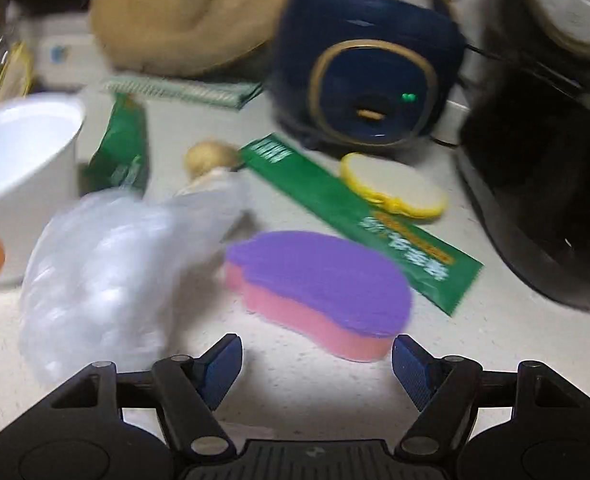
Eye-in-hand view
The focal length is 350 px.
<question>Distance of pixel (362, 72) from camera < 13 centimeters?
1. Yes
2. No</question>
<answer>2.</answer>
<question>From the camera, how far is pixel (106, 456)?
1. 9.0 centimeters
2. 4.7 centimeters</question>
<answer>2.</answer>
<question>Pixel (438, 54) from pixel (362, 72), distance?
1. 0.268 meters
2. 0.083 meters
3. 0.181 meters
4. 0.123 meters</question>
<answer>2.</answer>
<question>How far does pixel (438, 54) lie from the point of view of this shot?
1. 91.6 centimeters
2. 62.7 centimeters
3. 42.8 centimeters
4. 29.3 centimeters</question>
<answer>4.</answer>
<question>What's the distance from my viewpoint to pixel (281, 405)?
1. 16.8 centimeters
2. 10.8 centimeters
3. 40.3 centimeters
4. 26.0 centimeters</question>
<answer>1.</answer>
